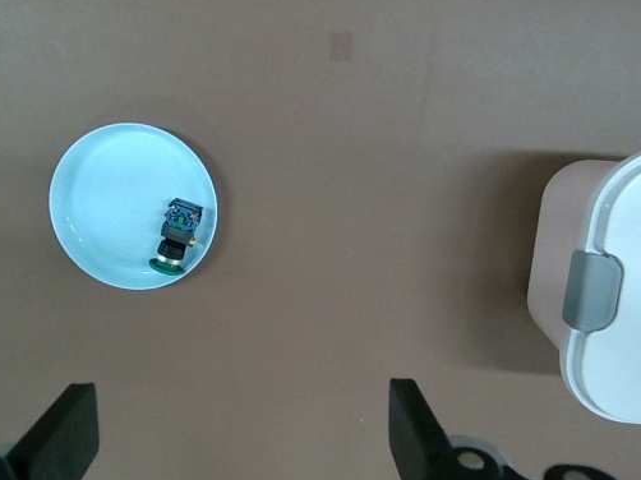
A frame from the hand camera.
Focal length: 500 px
Quick check: fingertips to the blue switch at [178, 232], along the approach axis, how far? A rough figure will do. -> Approximately 14in.
Quick check: fingertips to the light blue plate at [102, 208], along the approach axis, how far? A rough figure will do. -> Approximately 15in.
Q: lateral offset of the light blue plate at [102, 208] from the end effector's fingertips. A rough figure will do. -> Approximately 7in left.
